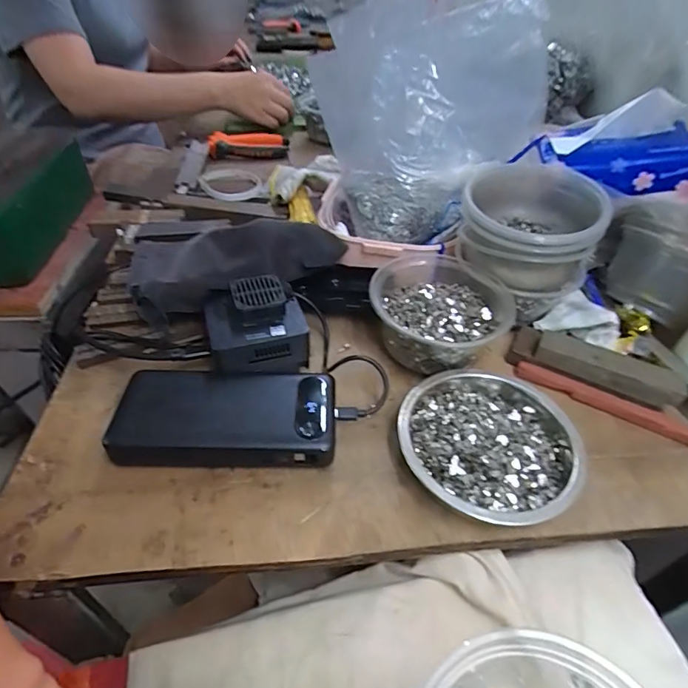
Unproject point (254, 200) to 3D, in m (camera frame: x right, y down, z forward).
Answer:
(-0.115, -0.184, 0.577)

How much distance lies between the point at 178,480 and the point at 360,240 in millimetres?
266

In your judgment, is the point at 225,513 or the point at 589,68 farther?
the point at 589,68

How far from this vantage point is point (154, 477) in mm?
310

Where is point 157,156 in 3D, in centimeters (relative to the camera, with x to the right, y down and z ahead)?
(-41.2, -41.4, 99.5)

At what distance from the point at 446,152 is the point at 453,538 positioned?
0.364 m

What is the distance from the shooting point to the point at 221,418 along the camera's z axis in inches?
12.56

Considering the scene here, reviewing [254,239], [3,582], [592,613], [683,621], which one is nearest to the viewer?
[3,582]

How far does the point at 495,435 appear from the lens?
308mm

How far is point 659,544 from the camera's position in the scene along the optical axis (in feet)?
1.758

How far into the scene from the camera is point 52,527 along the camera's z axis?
0.282 m

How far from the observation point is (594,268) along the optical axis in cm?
47.4

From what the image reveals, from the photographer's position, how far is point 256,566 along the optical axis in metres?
0.275

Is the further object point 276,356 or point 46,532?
point 276,356

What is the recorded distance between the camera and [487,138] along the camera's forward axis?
477 millimetres

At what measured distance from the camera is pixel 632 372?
36.1cm

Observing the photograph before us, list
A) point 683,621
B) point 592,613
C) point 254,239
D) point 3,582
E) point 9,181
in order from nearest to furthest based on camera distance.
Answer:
1. point 3,582
2. point 592,613
3. point 254,239
4. point 683,621
5. point 9,181

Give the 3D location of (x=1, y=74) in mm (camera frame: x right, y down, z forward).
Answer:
(-686, -541, 905)

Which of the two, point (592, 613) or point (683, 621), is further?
point (683, 621)

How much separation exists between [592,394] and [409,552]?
20.7 cm

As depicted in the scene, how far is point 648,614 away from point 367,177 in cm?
42.3

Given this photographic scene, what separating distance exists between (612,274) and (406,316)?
22.5cm

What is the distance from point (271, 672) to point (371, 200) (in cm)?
38.8
